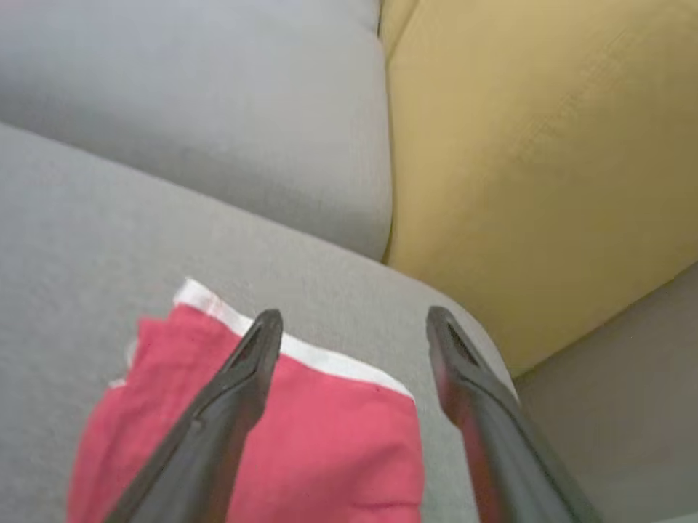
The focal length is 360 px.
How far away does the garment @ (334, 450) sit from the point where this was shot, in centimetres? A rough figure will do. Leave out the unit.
19
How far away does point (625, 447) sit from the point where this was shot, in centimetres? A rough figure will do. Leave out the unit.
43
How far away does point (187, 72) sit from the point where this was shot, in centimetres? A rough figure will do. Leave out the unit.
50
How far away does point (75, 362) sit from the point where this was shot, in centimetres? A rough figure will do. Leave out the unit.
17
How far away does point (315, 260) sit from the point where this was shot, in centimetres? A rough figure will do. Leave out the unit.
32
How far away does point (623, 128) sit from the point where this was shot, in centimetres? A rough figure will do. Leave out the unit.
32
